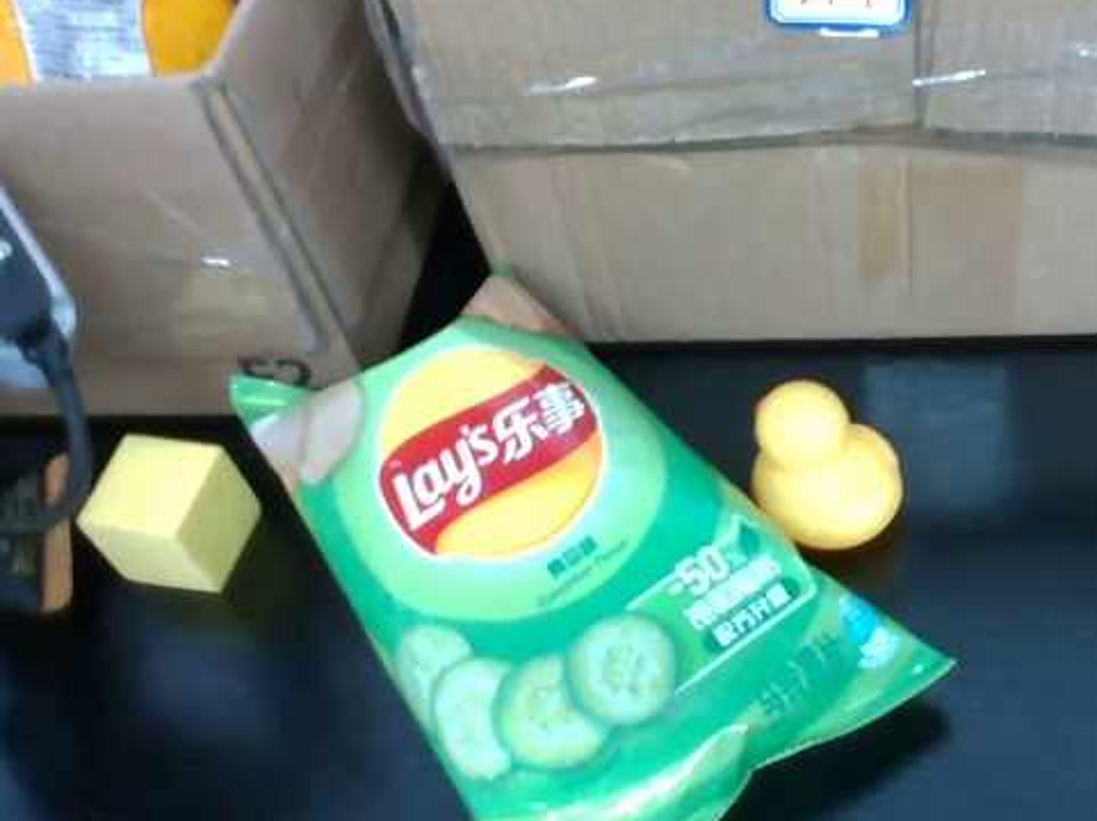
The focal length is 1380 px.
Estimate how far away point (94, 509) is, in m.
0.450
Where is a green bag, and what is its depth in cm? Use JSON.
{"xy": [605, 641], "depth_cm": 37.1}
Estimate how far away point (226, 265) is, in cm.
43.4
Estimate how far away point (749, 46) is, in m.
0.384
